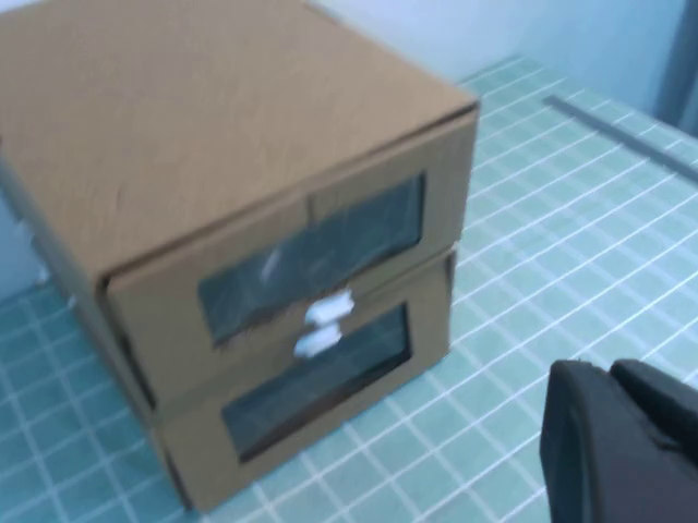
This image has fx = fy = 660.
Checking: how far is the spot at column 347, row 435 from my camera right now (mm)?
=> 574 mm.
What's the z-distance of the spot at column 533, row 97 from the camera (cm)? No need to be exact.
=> 91 cm.
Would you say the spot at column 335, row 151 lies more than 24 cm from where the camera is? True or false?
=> True.
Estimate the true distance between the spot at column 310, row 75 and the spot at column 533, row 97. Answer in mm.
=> 536 mm.
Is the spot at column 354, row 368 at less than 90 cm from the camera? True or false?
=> True.
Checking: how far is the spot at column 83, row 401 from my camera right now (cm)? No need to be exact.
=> 61 cm.
